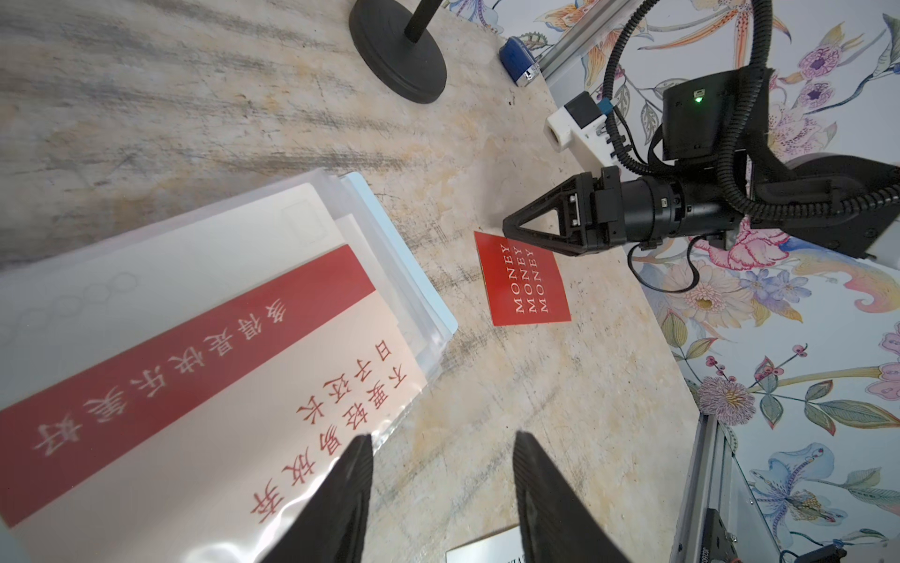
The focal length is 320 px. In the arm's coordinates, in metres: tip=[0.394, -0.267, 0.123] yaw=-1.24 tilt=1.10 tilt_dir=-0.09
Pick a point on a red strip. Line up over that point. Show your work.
Red strip: pixel (217, 384)
Going straight down, the gripper lands at: (319, 452)
Error right in the picture ≈ -0.058 m
Error up in the picture ≈ 0.023 m
Picture right, in the arm's axes = (cos(yaw), sin(yaw)) = (cos(-1.24), sin(-1.24)) = (0.325, -0.946)
Picture up, in the arm's axes = (-sin(yaw), cos(yaw)) = (0.946, 0.325)
Move = error right × picture right + error up × picture up = -0.058 × (0.325, -0.946) + 0.023 × (0.946, 0.325) = (0.003, 0.062) m
Goal = tip + move = (0.394, -0.267) + (0.003, 0.062) = (0.397, -0.205) m
Length of the move = √(0.003² + 0.062²) = 0.062 m
Already lined up (within 0.02 m)? 0.062 ≥ 0.02, so no
